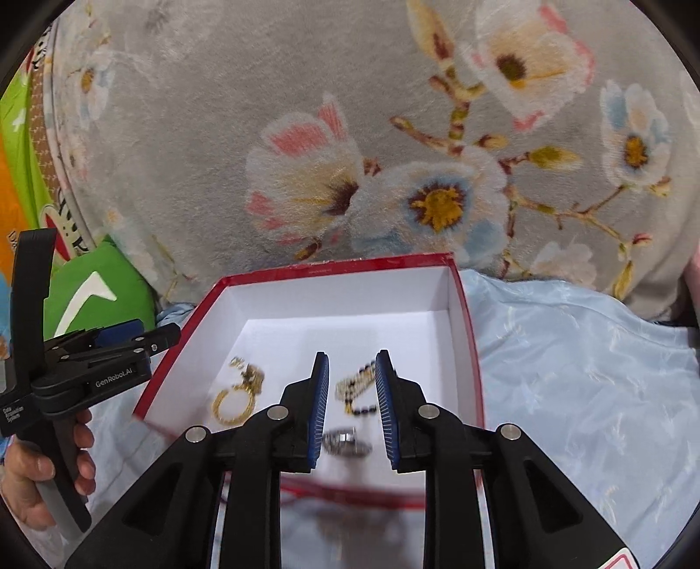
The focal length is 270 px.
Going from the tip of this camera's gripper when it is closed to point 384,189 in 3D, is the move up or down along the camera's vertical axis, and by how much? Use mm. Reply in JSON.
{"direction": "up", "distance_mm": 163}

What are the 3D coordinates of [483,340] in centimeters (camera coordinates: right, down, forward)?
(15.7, 5.5, 29.4)

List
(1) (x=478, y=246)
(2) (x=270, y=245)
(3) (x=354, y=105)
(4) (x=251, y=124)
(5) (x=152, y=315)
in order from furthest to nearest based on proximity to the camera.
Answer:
(5) (x=152, y=315) → (2) (x=270, y=245) → (1) (x=478, y=246) → (4) (x=251, y=124) → (3) (x=354, y=105)

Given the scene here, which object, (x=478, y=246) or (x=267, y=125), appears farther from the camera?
(x=478, y=246)

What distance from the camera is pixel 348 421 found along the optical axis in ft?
0.863

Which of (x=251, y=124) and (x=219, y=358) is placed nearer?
(x=251, y=124)

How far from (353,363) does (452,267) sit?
16.1 cm

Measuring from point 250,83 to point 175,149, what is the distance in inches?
6.17

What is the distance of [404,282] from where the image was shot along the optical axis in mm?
327

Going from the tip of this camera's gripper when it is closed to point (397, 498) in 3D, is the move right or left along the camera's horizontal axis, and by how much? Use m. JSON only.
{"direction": "right", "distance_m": 0.039}

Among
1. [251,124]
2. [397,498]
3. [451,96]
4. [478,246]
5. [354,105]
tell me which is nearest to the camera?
[397,498]

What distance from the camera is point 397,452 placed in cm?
6.6

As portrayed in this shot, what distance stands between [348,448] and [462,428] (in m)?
0.204

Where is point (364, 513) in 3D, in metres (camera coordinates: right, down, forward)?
(0.011, 0.193, 0.181)

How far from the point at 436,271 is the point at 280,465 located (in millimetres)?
284

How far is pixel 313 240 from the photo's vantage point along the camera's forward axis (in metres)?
0.380

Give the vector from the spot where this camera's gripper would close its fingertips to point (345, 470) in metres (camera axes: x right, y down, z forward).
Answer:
(-0.007, 0.131, 0.089)

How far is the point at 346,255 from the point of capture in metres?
0.395

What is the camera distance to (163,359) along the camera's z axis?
10.18 inches

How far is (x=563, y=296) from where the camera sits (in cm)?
31.2

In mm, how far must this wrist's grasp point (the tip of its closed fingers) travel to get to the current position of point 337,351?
214

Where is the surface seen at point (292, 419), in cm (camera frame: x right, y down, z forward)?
(-1.8, 3.9, 7.6)

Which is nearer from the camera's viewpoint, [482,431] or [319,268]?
[482,431]

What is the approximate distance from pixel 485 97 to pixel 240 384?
1.477 feet

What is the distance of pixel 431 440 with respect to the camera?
0.068 meters

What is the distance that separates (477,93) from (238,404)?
453 mm

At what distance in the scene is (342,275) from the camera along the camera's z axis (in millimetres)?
338
